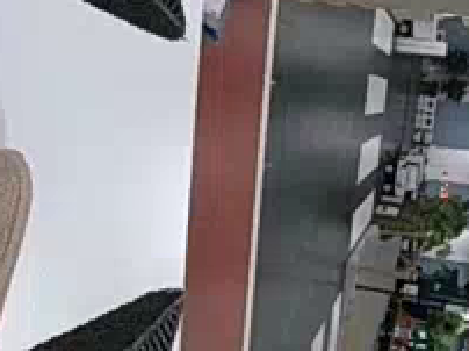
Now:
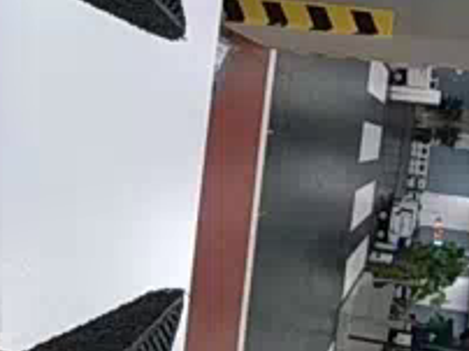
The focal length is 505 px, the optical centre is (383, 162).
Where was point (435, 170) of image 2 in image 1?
[441, 124]
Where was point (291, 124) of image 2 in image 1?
[294, 74]
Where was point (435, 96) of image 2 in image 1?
[441, 48]
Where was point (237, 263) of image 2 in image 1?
[245, 214]
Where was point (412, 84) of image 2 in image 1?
[417, 36]
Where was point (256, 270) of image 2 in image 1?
[263, 221]
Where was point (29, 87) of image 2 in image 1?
out of view
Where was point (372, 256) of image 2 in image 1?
[378, 209]
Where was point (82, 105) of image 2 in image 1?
[65, 18]
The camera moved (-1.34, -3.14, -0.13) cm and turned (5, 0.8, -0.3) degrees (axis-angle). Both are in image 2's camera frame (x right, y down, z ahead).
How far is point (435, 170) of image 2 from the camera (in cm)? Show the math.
Match in image 1: (441, 124)
Lens distortion: small
With the camera's turn undone = (441, 124) rotated by (-5, -0.8, 0.3) degrees = (434, 168)
Parallax in y = 168 - 170 = -2 px, too small to triangulate
Depth: about 1324.0 cm
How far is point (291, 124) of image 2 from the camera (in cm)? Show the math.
Match in image 1: (294, 74)
Lens distortion: small
With the camera's turn undone = (294, 74) rotated by (-5, -0.8, 0.3) degrees = (288, 118)
Parallax in y = 118 - 124 = -6 px, too small to triangulate
Depth: about 363.8 cm
